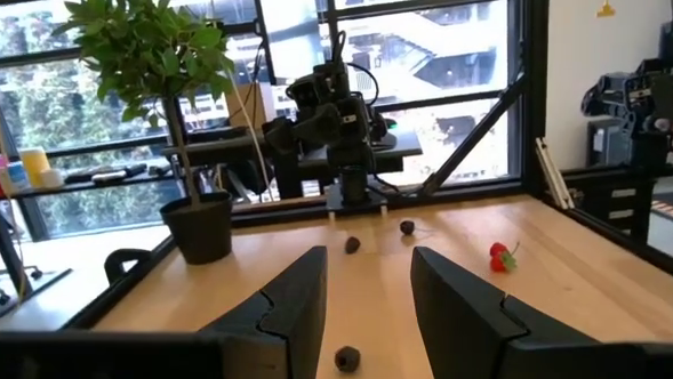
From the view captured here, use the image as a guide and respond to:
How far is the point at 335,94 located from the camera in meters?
0.63

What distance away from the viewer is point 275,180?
3.591ft

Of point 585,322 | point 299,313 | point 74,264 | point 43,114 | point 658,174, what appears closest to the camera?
point 299,313

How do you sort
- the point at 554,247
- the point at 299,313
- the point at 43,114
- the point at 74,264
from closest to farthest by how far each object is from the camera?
the point at 299,313 → the point at 554,247 → the point at 74,264 → the point at 43,114

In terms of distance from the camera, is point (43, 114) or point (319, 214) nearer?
point (319, 214)

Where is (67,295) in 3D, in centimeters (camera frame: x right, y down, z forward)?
(-181.9, 71.6, 247.0)

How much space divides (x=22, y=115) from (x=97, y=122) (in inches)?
27.51

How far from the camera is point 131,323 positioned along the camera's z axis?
468mm

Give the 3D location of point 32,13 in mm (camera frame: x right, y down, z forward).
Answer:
(-2567, -1489, 3138)

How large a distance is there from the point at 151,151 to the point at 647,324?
141.49 inches

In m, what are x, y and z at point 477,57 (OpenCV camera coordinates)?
(1.225, -1.151, 3.234)

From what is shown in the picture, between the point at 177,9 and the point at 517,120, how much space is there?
630mm

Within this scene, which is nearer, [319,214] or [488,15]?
[319,214]

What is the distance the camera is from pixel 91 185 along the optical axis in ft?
6.32

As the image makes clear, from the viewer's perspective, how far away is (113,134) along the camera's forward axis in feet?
10.85

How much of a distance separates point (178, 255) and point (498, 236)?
0.55 m

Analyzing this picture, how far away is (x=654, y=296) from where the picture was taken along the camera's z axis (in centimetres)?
38.5

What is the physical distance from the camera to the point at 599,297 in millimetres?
397

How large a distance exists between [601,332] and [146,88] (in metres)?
0.65

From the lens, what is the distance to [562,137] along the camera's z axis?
303.1 cm

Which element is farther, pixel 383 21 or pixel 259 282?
pixel 383 21

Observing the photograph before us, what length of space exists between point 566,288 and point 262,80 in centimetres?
104.4

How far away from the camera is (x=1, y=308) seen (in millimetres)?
2423
